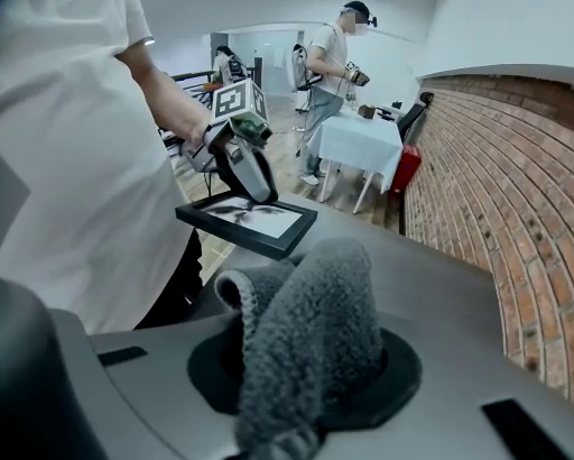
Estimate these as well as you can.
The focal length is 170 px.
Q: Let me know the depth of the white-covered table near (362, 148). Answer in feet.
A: 3.6 ft
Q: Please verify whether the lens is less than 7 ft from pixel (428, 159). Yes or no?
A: yes
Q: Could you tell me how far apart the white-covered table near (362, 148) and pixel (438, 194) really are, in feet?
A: 2.2 ft
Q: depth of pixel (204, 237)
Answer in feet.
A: 4.6 ft
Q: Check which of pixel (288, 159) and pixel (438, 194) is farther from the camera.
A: pixel (288, 159)
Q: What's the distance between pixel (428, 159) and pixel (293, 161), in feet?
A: 5.3 ft
